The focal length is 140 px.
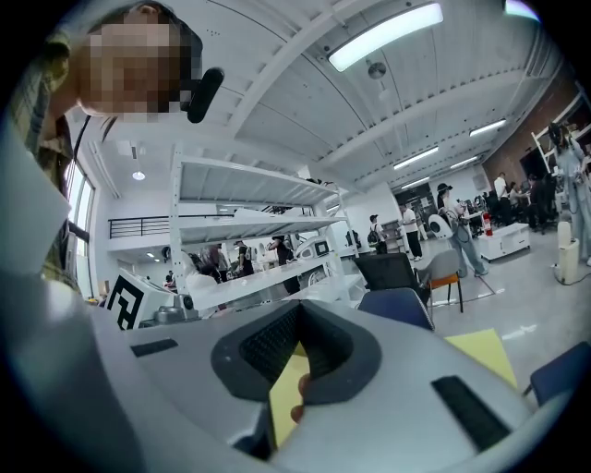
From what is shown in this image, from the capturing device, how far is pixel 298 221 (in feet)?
4.02

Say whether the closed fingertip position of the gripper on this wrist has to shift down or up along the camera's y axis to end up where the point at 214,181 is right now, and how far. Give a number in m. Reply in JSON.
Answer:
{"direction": "up", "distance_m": 0.475}

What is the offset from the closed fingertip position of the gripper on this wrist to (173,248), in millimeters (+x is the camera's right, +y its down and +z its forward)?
(-604, 22, 433)

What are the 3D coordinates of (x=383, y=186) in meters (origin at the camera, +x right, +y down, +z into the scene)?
(3.156, -1.772, 4.600)

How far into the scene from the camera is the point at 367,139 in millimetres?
2065

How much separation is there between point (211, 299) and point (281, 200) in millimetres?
1471

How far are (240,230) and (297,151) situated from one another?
79.20 inches

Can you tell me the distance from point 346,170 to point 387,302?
3676 mm

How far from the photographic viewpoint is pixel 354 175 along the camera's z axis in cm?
387.8

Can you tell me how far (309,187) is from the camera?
1.61m

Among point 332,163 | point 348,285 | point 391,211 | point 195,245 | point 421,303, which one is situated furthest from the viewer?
point 391,211

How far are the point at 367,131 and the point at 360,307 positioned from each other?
9.024 feet

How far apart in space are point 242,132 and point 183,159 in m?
1.33

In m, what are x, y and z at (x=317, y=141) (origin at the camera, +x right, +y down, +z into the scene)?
(0.325, -1.651, 2.234)

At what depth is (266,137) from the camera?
1.87m

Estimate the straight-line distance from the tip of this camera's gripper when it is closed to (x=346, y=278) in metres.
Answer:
1.96

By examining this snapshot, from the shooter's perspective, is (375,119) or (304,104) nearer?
(304,104)

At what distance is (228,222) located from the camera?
0.79 metres

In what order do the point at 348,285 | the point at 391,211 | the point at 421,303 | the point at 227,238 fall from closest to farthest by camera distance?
the point at 421,303 → the point at 227,238 → the point at 348,285 → the point at 391,211

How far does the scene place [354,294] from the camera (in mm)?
1981

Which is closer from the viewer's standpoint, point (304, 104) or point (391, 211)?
point (304, 104)

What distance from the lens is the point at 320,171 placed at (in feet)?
9.87

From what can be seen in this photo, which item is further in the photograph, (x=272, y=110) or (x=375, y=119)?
(x=375, y=119)

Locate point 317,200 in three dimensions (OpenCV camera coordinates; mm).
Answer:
(295, -533, 2225)

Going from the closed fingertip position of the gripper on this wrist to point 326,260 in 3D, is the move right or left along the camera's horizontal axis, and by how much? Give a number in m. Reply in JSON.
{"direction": "right", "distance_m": 0.280}

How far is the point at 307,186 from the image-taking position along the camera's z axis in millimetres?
1543

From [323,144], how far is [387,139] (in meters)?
1.44
